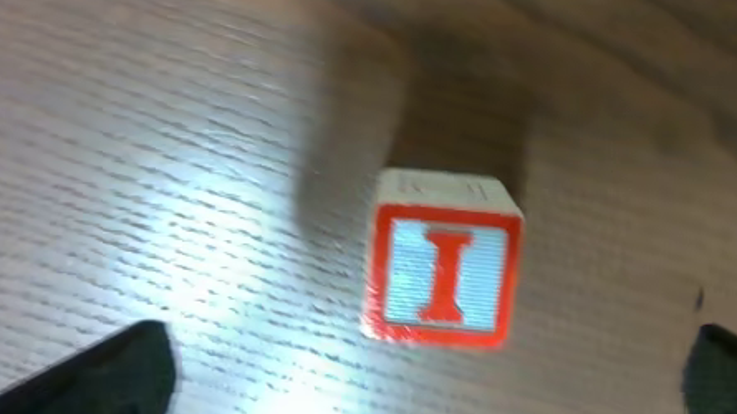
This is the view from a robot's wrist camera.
Seen from the gripper's frame, the fingertips reach the block near (447, 217) by moving 5 millimetres to the right, 16 millimetres up and 19 millimetres forward.
